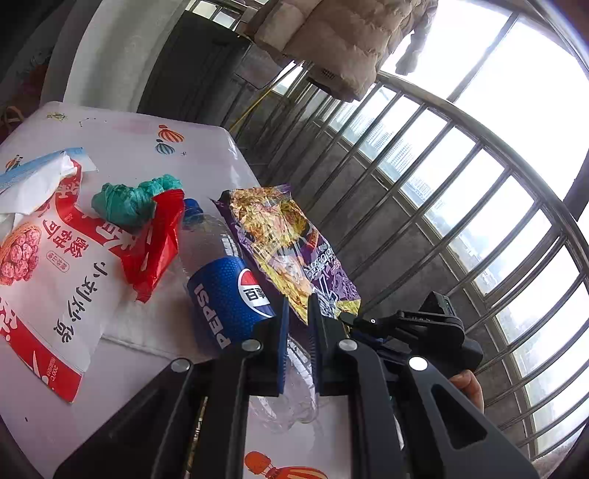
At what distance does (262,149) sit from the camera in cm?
155.5

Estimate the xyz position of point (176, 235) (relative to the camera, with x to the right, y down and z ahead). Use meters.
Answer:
(-0.099, -0.010, 0.171)

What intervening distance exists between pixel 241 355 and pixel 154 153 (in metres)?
0.39

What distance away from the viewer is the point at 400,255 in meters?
0.89

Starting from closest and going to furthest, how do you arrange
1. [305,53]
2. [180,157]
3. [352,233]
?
[180,157] < [305,53] < [352,233]

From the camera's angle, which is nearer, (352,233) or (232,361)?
(232,361)

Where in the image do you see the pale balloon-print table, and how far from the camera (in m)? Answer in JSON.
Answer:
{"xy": [140, 147], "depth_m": 0.301}

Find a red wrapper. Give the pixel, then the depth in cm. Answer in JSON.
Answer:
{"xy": [154, 243], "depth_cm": 15.8}

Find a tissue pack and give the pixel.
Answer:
(33, 181)

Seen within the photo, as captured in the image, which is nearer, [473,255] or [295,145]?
[473,255]

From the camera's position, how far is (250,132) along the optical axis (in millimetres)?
1479

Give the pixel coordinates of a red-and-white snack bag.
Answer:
(55, 279)

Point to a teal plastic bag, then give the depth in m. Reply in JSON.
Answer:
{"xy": [133, 200], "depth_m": 0.175}

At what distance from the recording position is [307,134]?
1248 mm

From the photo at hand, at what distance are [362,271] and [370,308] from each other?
0.15 meters

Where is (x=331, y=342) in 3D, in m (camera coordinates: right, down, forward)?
(0.014, 0.037, 0.081)

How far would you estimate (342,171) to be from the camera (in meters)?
1.06

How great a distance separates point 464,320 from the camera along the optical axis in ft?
2.13

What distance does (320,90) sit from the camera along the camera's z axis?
1188 mm

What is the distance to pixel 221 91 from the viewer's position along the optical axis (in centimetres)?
72.5

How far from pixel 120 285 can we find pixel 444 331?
287mm

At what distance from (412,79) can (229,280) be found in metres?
1.29

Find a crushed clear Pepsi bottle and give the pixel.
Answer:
[228,294]
